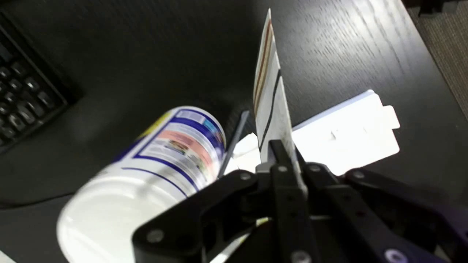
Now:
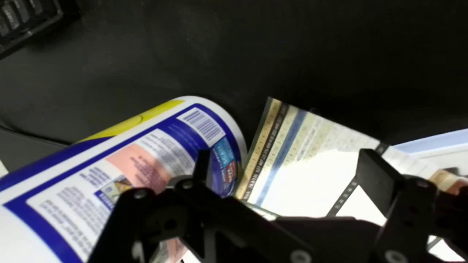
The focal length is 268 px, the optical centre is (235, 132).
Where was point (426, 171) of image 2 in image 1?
[308, 122]
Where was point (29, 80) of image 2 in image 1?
[32, 161]
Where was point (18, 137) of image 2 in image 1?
[23, 215]
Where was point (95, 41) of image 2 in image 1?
[91, 114]
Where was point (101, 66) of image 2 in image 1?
[99, 129]
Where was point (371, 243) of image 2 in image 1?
on the gripper
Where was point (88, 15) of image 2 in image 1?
[84, 98]
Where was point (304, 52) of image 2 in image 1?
[230, 83]
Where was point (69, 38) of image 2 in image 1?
[69, 118]
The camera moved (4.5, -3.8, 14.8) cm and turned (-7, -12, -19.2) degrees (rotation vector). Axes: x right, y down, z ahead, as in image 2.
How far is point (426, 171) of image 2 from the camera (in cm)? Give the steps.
Match in image 1: (308, 122)
Lens distortion: small
With the camera's turn undone = (308, 122) rotated by (7, 12, 19.2) degrees = (378, 124)
Shift in x = 378 - 426 = -48 px
Pixels from centre = 378 - 235 = 143 px
Depth = (focal length · move right - pixels from centre · move ahead) / shift = (268 · 4.5 - 143 · 14.8) / (-48) = (1206 - 2116.4) / (-48) = -910.4 / (-48) = 19.0 cm
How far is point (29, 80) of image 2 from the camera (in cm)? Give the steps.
Match in image 1: (32, 161)
Lens distortion: small
With the camera's turn undone = (32, 161) rotated by (7, 12, 19.2) degrees = (114, 75)
Shift in x = 114 - 29 = 85 px
Pixels from centre = 114 - 235 = -121 px
Depth = (focal length · move right - pixels from centre · move ahead) / shift = (268 · 4.5 - (-121) · 14.8) / 85 = (1206 - (-1790.8)) / 85 = 2996.8 / 85 = 35.3 cm
